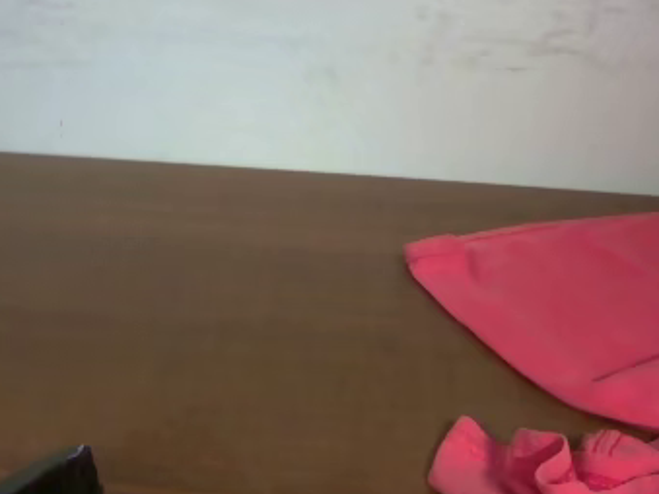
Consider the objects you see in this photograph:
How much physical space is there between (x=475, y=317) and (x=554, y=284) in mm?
81

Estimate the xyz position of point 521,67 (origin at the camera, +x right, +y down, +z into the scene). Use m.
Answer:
(0.180, -0.168, 0.572)

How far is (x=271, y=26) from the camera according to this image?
58.4cm

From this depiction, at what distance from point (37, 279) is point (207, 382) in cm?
17.5

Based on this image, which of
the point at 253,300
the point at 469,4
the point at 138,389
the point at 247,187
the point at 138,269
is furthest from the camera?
the point at 247,187

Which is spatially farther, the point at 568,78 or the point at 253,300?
the point at 568,78

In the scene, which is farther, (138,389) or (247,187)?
(247,187)

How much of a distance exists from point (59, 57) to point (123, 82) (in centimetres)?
6.1

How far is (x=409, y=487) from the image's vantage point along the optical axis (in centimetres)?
30.4

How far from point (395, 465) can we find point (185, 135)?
432 millimetres

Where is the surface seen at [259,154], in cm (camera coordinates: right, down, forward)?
(-6.8, -9.2, 64.3)

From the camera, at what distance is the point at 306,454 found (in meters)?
0.323

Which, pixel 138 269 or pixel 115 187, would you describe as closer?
pixel 138 269

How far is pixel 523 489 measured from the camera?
280 mm

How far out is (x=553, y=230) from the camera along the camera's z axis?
0.524m

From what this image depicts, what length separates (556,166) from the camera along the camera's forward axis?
2.006 feet

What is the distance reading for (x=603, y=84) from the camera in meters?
0.570

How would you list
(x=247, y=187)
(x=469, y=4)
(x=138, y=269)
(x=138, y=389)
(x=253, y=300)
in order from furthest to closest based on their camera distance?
(x=247, y=187) → (x=469, y=4) → (x=138, y=269) → (x=253, y=300) → (x=138, y=389)

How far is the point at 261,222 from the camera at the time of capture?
54.6cm

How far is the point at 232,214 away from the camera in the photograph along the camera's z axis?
0.556 m

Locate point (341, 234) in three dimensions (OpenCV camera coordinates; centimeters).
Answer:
(1.1, -1.1, 53.0)

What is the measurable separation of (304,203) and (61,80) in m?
0.268

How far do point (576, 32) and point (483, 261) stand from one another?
0.241 m
